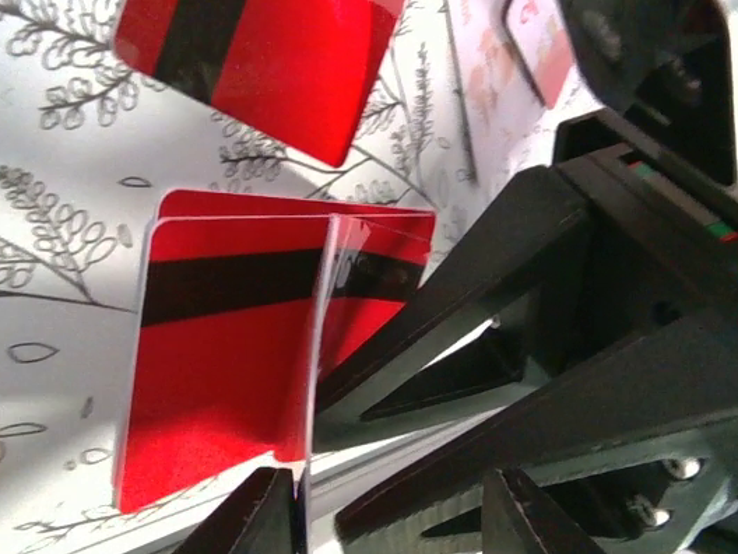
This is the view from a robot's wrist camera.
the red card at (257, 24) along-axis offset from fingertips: 3.0 centimetres
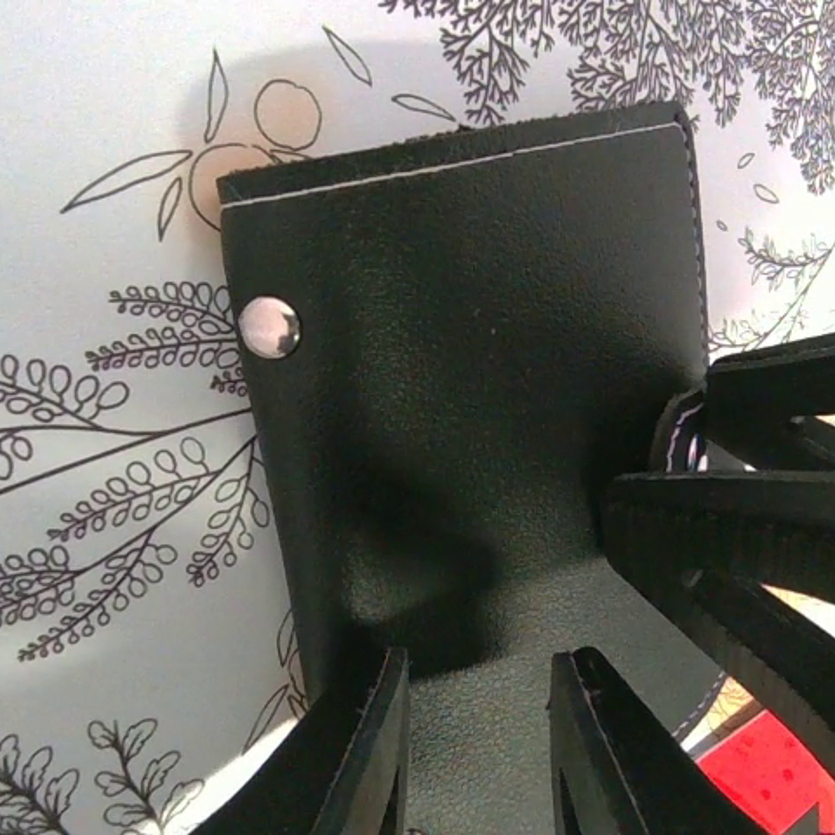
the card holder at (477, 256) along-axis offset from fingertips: 2.2 centimetres
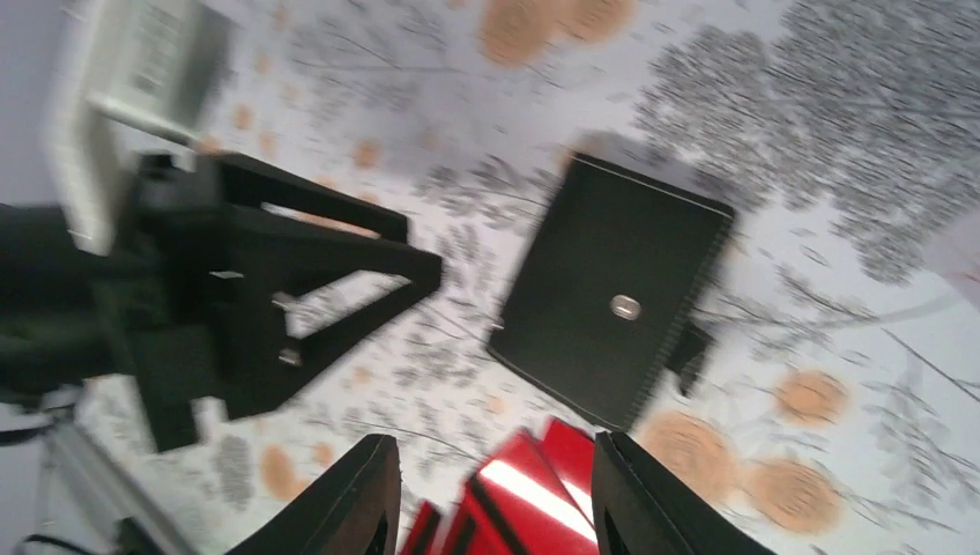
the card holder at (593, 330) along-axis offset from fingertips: 11.4 centimetres
